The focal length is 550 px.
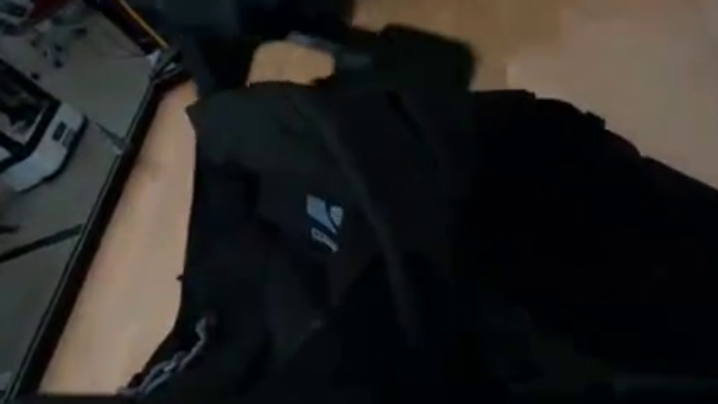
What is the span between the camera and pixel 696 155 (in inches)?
12.01

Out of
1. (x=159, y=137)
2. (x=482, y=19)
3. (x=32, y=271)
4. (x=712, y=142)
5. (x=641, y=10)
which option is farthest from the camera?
(x=32, y=271)

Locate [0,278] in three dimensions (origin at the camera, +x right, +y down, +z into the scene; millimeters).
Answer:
(-2019, 432, 3023)

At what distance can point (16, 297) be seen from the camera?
2796mm

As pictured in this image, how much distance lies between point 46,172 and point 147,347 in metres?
3.503

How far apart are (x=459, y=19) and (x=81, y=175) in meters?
3.234

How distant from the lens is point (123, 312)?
0.525 metres

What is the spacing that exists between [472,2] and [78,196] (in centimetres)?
310.8

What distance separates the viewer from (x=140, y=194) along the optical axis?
63.7cm

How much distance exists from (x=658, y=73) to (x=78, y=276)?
1.922 feet

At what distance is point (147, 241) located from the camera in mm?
571

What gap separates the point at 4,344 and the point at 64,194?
0.949 meters

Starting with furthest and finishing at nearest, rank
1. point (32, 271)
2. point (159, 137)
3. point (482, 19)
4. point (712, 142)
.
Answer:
point (32, 271) → point (159, 137) → point (482, 19) → point (712, 142)

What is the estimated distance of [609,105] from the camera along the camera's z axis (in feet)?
1.161

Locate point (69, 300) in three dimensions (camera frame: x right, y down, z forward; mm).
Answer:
(-313, 107, 585)

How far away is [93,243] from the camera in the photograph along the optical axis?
624mm

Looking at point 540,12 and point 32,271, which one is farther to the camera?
point 32,271

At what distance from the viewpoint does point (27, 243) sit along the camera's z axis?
10.134ft

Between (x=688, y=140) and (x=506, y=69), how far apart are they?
149 millimetres

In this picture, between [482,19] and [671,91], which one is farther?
[482,19]

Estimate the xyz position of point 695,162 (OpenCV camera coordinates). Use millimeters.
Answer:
(186, -22, 304)

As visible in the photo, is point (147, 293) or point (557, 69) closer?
point (557, 69)

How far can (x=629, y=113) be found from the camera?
342 millimetres
